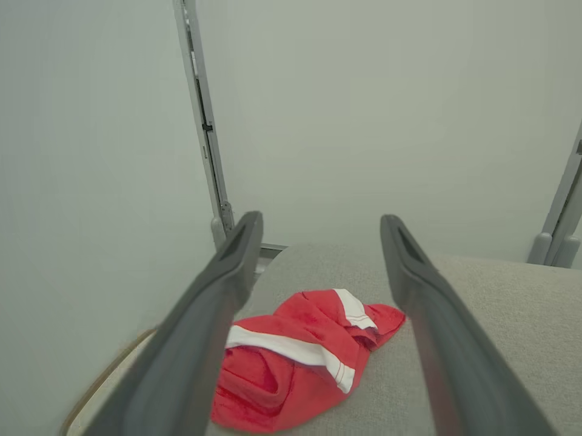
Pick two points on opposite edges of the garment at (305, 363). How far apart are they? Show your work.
Real span ≈ 12.2 cm
Edge pixels: (279, 306), (327, 408)
Span in pixels = √((327 − 279)² + (408 − 306)²) = 113 px
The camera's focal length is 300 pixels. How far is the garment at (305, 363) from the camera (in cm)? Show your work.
Distance from the camera = focal length × real span / span in pixels = 300 × 12.2 / 113 = 32.4 cm
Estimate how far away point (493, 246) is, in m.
0.86
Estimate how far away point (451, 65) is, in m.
0.68
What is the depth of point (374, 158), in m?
0.83
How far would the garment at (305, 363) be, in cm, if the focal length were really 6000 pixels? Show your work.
Distance from the camera = focal length × real span / span in pixels = 6000 × 12.2 / 113 = 647.8 cm
